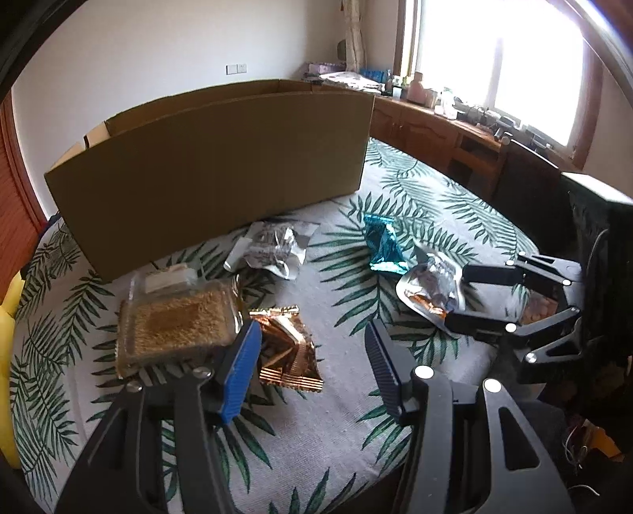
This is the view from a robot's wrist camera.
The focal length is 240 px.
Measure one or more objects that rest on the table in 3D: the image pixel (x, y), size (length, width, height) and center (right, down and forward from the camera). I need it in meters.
- silver foil pouch: [279, 248], [0.061, 0.060, 0.020], [-0.036, -0.008, 0.197] m

